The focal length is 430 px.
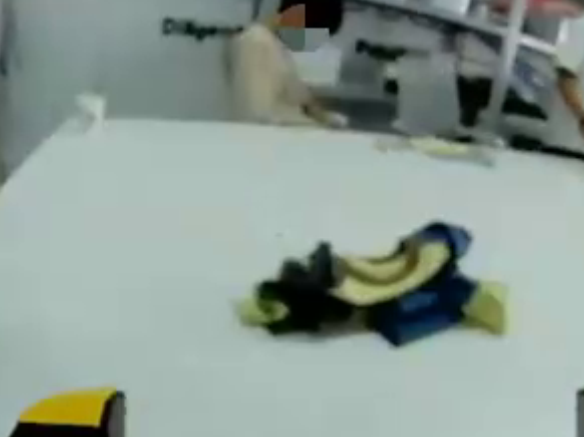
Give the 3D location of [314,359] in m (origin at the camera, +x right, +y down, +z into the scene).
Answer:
(0.019, 0.140, 0.407)

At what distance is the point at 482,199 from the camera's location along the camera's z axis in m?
0.863

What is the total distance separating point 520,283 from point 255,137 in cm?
70.1

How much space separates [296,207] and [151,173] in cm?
28.1

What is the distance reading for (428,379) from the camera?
1.282ft

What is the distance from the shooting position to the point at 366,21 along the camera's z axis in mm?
2706

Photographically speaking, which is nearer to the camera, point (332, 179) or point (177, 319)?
point (177, 319)

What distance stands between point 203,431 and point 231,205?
422mm

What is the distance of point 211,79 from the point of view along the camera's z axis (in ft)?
8.758

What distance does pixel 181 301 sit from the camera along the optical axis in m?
0.461

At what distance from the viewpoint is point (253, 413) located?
0.339 meters

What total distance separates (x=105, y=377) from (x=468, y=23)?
2557 mm

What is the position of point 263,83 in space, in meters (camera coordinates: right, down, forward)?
(-0.102, -0.454, 1.394)

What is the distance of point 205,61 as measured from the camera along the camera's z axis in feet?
8.566

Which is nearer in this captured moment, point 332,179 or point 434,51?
point 332,179

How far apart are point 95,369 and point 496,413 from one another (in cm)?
38.2

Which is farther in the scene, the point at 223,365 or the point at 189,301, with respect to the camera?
the point at 189,301

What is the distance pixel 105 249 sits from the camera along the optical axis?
0.525 meters

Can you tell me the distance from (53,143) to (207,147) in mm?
363

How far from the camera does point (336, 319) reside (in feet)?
1.513

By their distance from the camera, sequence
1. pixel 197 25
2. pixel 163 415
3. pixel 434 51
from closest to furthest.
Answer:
1. pixel 163 415
2. pixel 197 25
3. pixel 434 51

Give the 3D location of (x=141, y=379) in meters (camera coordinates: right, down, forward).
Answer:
(-0.140, 0.145, 0.354)

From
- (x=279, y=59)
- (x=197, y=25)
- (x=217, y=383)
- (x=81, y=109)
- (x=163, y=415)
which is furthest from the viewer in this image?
(x=197, y=25)
